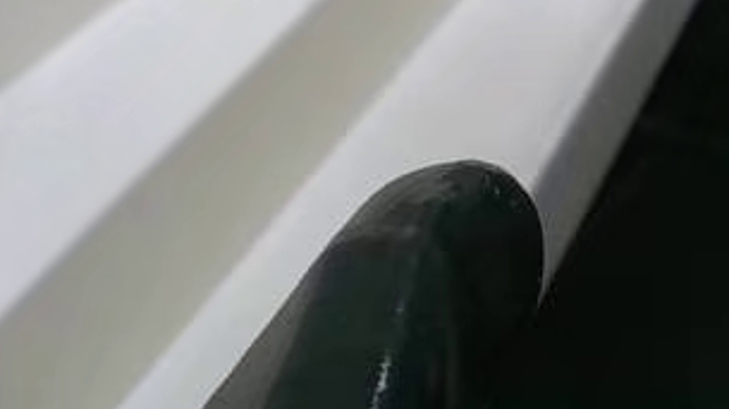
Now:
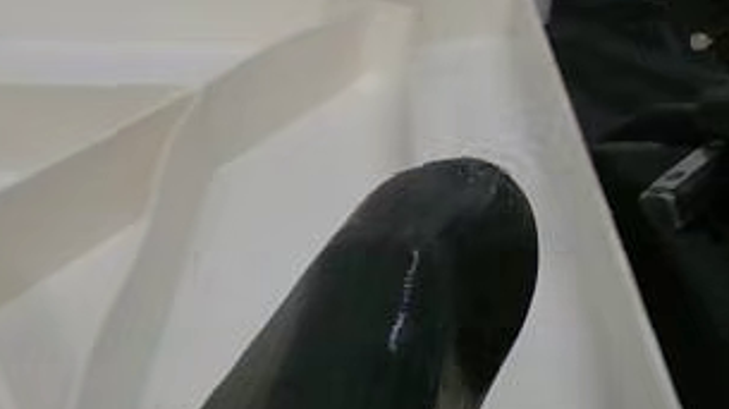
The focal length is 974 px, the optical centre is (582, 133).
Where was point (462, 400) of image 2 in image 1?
on the gripper
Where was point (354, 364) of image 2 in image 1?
on the gripper
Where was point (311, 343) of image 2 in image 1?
on the gripper
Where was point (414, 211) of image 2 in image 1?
on the gripper
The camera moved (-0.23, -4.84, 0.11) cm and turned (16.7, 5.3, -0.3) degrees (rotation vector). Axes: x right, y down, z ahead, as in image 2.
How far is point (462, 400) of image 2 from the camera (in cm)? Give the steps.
In image 1: it moves with the camera, so can't triangulate
Depth by eye ~ 7.9 cm
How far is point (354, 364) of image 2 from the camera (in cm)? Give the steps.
In image 1: it moves with the camera, so can't triangulate
Depth by eye ~ 6.4 cm
